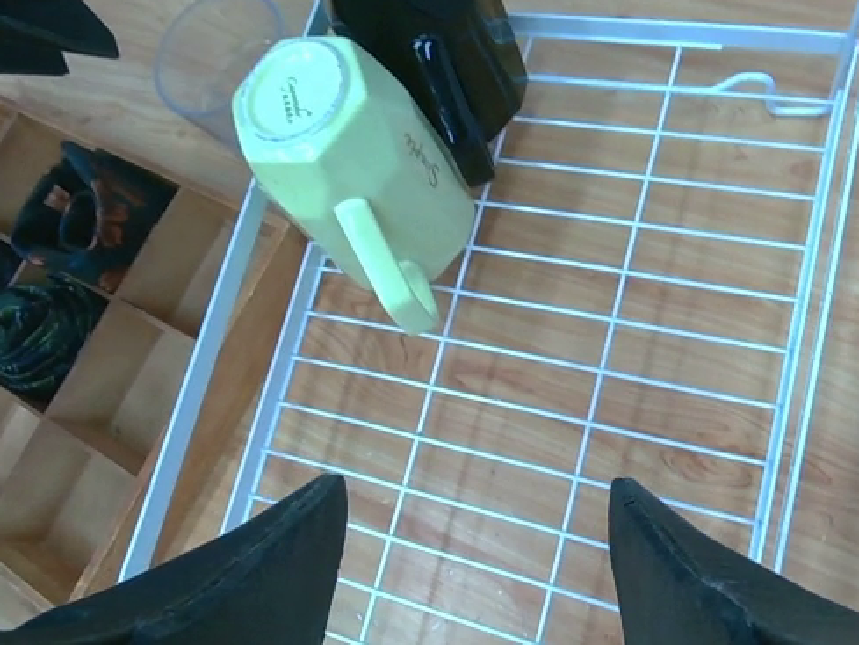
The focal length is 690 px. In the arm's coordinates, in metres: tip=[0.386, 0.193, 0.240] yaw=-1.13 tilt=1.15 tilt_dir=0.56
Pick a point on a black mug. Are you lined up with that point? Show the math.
Black mug: at (445, 41)
Going straight down, the gripper lands at: (595, 551)
Error right in the picture ~ -0.045 m
Error up in the picture ~ 0.218 m
Picture right, in the arm's axes = (cos(yaw), sin(yaw)) = (cos(-1.13), sin(-1.13)) = (0.427, -0.904)
Picture up, in the arm's axes = (-sin(yaw), cos(yaw)) = (0.904, 0.427)
Move = error right * picture right + error up * picture up = -0.045 * (0.427, -0.904) + 0.218 * (0.904, 0.427) = (0.178, 0.134) m
Goal = tip + move = (0.386, 0.193) + (0.178, 0.134) = (0.564, 0.327) m
Distance to move = sqrt(0.178**2 + 0.134**2) = 0.223 m
Lined up (within 0.02 m)? 0.223 >= 0.02, so no
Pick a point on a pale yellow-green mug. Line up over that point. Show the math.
Pale yellow-green mug: at (339, 144)
Going straight down, the gripper lands at: (595, 551)
Error right in the picture ~ -0.077 m
Error up in the picture ~ 0.148 m
Picture right, in the arm's axes = (cos(yaw), sin(yaw)) = (cos(-1.13), sin(-1.13)) = (0.427, -0.904)
Picture up, in the arm's axes = (-sin(yaw), cos(yaw)) = (0.904, 0.427)
Move = error right * picture right + error up * picture up = -0.077 * (0.427, -0.904) + 0.148 * (0.904, 0.427) = (0.101, 0.133) m
Goal = tip + move = (0.386, 0.193) + (0.101, 0.133) = (0.487, 0.326) m
Distance to move = sqrt(0.101**2 + 0.133**2) = 0.167 m
Already lined up (within 0.02 m)? 0.167 >= 0.02, so no
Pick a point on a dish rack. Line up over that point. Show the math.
Dish rack: at (636, 299)
Going straight down, the gripper lands at: (595, 551)
Error right in the picture ~ 0.028 m
Error up in the picture ~ 0.137 m
Picture right, in the arm's axes = (cos(yaw), sin(yaw)) = (cos(-1.13), sin(-1.13)) = (0.427, -0.904)
Picture up, in the arm's axes = (-sin(yaw), cos(yaw)) = (0.904, 0.427)
Move = error right * picture right + error up * picture up = 0.028 * (0.427, -0.904) + 0.137 * (0.904, 0.427) = (0.136, 0.033) m
Goal = tip + move = (0.386, 0.193) + (0.136, 0.033) = (0.522, 0.226) m
Distance to move = sqrt(0.136**2 + 0.033**2) = 0.140 m
Already lined up (within 0.02 m)? 0.140 >= 0.02, so no
